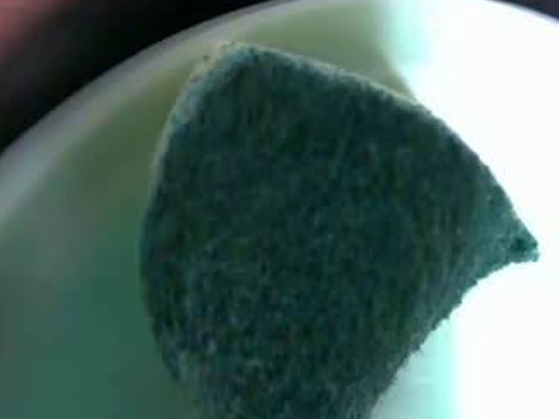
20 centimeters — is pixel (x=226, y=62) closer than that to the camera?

Yep

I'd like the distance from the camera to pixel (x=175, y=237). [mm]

~75 millimeters

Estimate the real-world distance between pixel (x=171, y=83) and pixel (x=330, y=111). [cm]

~4 centimeters

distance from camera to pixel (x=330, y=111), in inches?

~3 inches

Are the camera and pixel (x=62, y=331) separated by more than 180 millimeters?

Nope

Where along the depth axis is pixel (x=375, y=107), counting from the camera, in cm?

~8 centimeters

